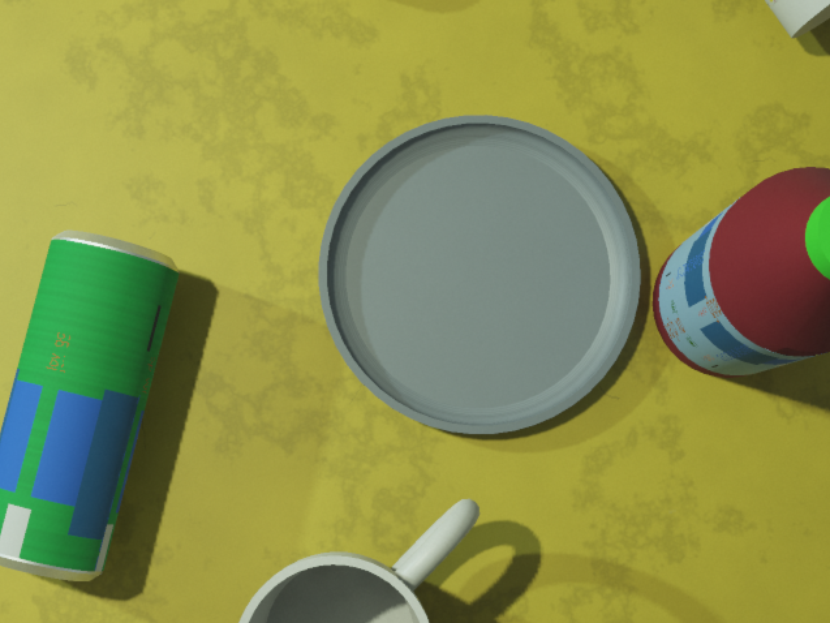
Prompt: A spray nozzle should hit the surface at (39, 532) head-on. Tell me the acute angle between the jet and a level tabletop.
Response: 81°.

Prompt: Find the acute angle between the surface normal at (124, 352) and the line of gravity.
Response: 41°.

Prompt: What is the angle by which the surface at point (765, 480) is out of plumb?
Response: 90°.

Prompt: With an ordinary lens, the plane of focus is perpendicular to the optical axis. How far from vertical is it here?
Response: 83°.

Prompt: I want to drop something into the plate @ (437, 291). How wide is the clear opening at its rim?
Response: 5 in.

